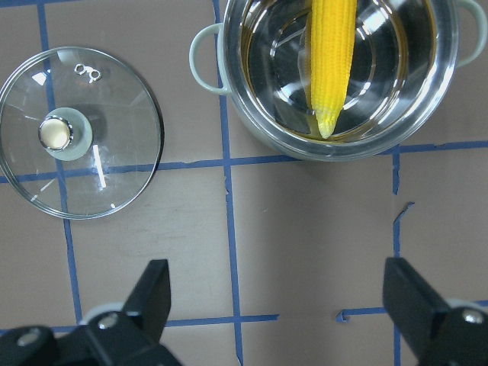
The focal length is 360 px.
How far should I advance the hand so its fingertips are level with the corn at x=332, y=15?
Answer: Estimated 25.4 cm.
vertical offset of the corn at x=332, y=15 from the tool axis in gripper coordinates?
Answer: The up/down offset of the corn at x=332, y=15 from the tool axis, in the gripper's frame, is 16.4 cm up.
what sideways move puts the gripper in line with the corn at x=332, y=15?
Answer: Roughly 6.9 cm to the right for the corn at x=332, y=15.
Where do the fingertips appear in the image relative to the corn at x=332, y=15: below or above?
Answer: The fingertips appear below the corn at x=332, y=15 in the image.
